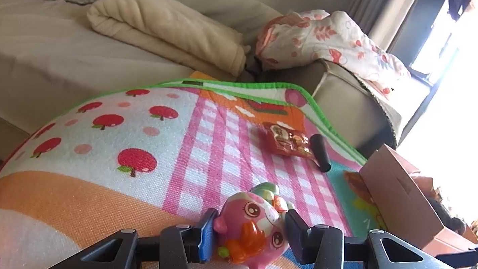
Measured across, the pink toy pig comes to 4.0 cm.
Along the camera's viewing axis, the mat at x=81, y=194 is 12.9 cm out.
